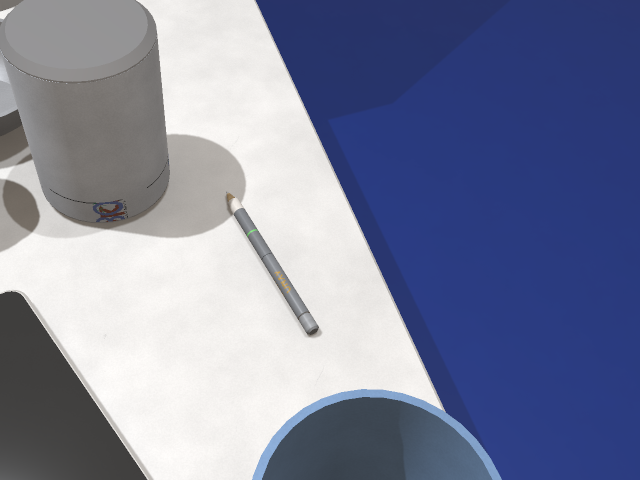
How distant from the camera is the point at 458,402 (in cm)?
107.7

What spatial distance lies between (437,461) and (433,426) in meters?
0.018

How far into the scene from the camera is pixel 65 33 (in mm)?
348

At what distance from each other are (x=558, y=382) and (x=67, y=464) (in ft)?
3.043

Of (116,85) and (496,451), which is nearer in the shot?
(116,85)

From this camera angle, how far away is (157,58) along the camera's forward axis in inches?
14.43

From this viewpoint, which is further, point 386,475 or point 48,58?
point 48,58

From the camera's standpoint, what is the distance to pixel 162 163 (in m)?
0.415

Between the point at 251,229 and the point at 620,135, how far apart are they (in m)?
1.257

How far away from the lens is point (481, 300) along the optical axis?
46.99 inches

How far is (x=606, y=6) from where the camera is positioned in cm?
176.0

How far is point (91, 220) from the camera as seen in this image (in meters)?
0.411

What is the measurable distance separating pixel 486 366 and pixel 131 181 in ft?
2.741

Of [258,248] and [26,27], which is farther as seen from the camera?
[258,248]

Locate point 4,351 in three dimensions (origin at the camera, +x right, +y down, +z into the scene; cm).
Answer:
(-15.3, 5.4, 35.5)

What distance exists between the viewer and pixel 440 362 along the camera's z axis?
1115 millimetres

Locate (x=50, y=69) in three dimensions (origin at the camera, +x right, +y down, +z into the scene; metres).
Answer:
(-0.122, -0.077, 0.333)
